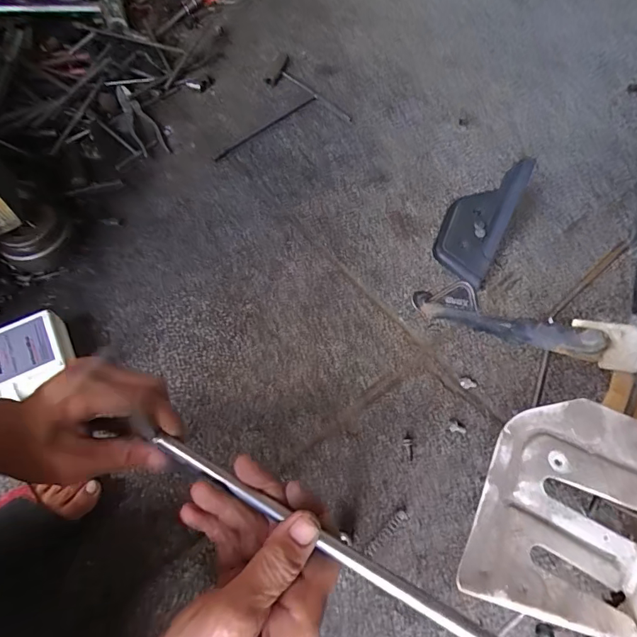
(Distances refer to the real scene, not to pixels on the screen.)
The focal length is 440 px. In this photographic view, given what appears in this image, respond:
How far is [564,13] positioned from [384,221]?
0.764 meters

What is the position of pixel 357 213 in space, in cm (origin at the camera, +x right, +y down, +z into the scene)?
(6.8, -18.4, 77.0)

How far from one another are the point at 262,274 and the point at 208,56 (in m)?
0.682

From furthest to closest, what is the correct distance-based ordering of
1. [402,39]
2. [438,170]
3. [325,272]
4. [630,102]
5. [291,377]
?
1. [402,39]
2. [630,102]
3. [438,170]
4. [325,272]
5. [291,377]

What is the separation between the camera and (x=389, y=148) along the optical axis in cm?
84.7

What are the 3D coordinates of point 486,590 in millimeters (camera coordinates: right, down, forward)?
(90, 146, 237)

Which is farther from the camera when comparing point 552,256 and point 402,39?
point 402,39

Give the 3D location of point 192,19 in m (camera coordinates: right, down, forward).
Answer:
(-0.328, -0.781, 1.152)

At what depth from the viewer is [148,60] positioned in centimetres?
98.9

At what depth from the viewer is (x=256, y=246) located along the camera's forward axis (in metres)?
0.751

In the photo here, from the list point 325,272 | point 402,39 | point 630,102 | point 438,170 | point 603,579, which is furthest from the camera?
point 402,39

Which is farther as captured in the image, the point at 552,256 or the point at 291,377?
the point at 552,256

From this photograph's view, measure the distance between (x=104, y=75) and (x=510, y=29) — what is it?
0.943m

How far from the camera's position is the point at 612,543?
25.7cm

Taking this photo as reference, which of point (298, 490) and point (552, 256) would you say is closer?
point (298, 490)

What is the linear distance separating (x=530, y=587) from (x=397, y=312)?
460 mm

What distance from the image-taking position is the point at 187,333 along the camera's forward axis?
663 millimetres

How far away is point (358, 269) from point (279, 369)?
212 mm

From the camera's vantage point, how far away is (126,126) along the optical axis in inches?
35.70

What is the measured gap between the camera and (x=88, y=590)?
1.701ft

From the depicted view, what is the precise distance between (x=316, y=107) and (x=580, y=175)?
1.703ft

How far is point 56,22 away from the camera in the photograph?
117.2 cm

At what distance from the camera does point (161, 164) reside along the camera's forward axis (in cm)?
84.8
